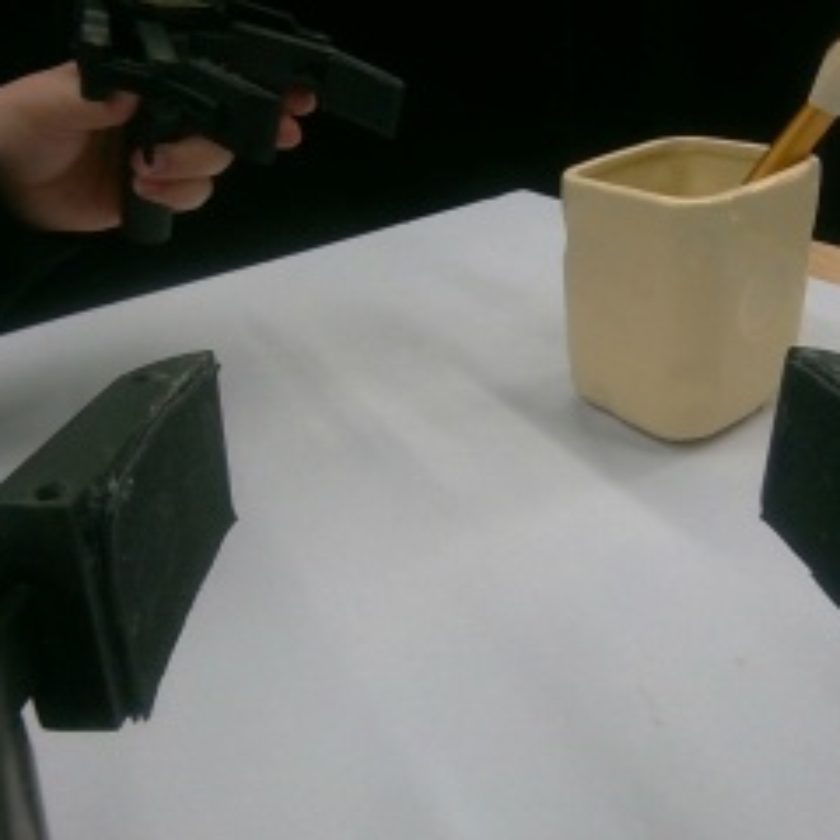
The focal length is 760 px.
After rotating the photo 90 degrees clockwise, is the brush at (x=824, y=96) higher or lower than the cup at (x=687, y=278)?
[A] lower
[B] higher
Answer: A
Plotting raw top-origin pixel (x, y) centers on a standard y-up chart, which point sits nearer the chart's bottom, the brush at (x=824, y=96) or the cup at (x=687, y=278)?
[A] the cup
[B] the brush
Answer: B
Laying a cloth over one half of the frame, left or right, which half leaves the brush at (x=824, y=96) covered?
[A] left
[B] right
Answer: B
